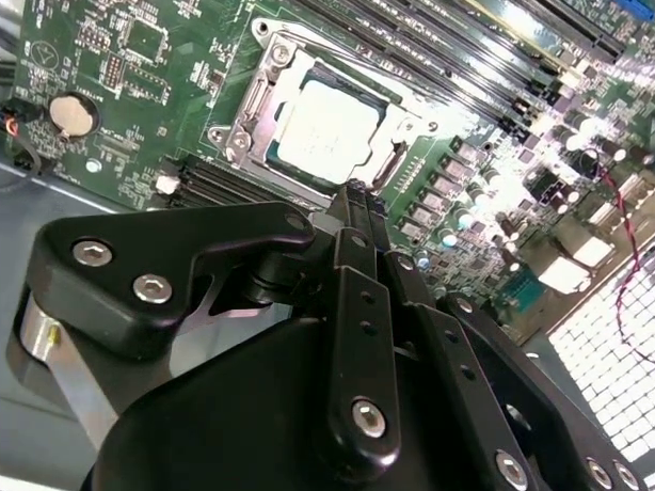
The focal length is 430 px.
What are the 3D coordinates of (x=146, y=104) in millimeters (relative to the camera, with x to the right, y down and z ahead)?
(-89, -70, 205)

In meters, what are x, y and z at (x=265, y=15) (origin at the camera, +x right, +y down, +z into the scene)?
(-0.028, -0.102, 0.185)

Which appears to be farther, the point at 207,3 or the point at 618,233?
the point at 618,233

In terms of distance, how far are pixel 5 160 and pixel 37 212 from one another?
0.128 ft

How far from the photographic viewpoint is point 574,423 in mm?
87

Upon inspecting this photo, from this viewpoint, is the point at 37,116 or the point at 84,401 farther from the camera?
the point at 37,116

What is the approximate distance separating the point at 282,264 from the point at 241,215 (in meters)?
0.016

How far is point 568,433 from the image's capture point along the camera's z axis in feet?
0.274

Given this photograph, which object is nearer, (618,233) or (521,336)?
(618,233)

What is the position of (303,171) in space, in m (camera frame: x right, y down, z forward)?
(-0.012, -0.039, 0.220)

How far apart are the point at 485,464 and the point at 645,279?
19.1cm

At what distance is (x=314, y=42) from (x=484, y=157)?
105mm

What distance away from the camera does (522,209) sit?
239 millimetres

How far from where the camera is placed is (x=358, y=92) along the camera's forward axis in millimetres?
199

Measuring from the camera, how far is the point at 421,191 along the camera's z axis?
9.12 inches

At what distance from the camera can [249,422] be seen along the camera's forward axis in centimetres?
6.2

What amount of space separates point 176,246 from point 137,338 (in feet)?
0.070

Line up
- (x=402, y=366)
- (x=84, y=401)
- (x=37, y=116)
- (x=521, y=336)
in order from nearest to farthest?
(x=84, y=401)
(x=402, y=366)
(x=37, y=116)
(x=521, y=336)

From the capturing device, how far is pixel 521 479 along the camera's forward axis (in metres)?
0.065

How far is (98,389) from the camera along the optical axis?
6.5cm

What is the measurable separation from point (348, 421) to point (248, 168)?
17.8 centimetres

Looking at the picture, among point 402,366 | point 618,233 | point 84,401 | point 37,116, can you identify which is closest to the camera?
point 84,401

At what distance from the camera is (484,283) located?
267mm
